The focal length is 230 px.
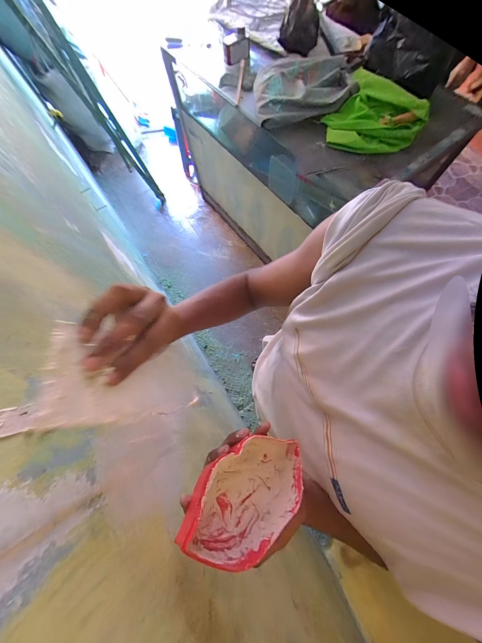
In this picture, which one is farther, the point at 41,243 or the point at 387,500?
the point at 41,243

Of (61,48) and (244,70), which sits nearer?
(244,70)

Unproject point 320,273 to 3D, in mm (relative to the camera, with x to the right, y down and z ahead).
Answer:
(88, -53, 256)

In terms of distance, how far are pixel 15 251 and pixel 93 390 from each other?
24.1 cm

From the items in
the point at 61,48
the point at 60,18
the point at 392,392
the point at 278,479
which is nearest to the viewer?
the point at 392,392

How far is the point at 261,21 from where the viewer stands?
1.111 meters

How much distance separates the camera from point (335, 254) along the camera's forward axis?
0.773 feet

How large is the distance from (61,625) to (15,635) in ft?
0.076

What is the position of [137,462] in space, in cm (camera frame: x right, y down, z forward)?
(-11.0, 15.0, 24.6)

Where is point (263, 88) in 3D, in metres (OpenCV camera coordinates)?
(0.089, -0.916, 0.910)

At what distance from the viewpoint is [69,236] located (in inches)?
19.70

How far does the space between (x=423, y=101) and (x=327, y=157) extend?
1.210ft

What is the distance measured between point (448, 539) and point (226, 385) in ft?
4.548

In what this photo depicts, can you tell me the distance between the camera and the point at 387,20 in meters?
0.908

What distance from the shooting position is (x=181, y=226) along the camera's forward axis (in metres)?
2.008

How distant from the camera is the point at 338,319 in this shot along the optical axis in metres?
0.246

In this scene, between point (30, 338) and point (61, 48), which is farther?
point (61, 48)

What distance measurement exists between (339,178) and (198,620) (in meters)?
1.110

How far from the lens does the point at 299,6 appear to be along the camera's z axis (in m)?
1.291

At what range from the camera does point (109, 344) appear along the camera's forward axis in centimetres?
17.4

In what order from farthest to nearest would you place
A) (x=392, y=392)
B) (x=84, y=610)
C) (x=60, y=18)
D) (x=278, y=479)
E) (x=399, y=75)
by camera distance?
(x=60, y=18) > (x=399, y=75) > (x=278, y=479) > (x=392, y=392) > (x=84, y=610)

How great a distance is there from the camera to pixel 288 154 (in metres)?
0.964

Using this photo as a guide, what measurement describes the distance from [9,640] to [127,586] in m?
0.078
